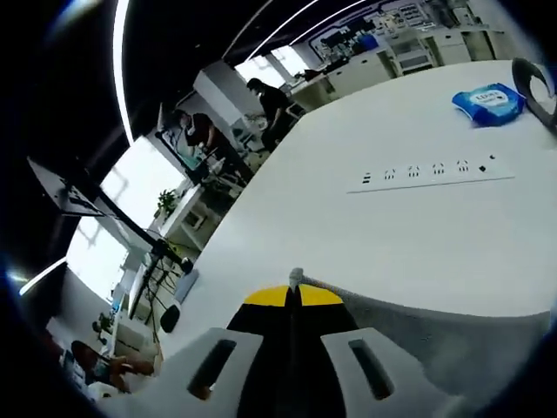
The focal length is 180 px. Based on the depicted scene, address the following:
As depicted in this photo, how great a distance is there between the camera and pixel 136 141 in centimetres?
313.1

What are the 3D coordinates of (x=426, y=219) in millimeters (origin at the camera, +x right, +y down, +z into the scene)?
(165, 21, 175)

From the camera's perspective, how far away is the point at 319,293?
9.4 centimetres

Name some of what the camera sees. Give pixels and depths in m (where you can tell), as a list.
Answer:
- white power strip [430,173]: 0.206 m
- towel [435,336]
- tabletop [348,235]: 0.245 m
- blue packet [489,97]

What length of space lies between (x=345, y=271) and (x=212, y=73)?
184.05 inches

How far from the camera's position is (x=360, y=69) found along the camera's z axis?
1.712 meters

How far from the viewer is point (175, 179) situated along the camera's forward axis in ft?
12.453

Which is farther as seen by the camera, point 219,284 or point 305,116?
point 305,116

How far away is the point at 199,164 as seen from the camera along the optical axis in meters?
1.581

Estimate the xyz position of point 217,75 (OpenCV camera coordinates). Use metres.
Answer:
(-1.662, -2.968, 3.291)

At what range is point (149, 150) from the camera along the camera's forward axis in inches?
132.65

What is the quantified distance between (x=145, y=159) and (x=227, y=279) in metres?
4.564

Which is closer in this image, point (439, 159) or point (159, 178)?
point (439, 159)

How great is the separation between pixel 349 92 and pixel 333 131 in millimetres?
2152

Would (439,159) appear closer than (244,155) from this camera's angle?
Yes

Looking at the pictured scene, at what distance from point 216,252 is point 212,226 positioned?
297.7 centimetres

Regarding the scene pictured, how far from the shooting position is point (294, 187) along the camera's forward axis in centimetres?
43.9

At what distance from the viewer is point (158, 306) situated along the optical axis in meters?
2.368
